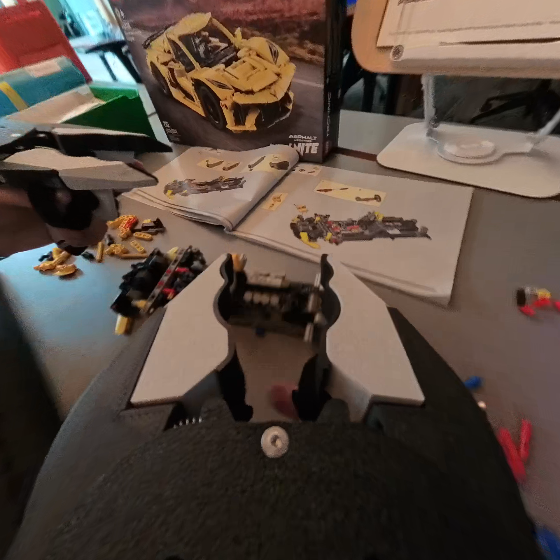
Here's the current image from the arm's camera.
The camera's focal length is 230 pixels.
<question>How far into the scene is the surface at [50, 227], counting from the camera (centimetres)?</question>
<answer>~22.7cm</answer>
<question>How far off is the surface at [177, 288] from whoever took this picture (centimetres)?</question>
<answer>~24.2cm</answer>
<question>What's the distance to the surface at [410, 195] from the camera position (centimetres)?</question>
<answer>~31.5cm</answer>
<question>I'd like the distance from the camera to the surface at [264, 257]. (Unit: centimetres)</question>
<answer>~28.8cm</answer>
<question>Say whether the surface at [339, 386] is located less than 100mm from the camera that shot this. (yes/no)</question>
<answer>yes</answer>
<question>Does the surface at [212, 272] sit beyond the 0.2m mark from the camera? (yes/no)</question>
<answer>no</answer>
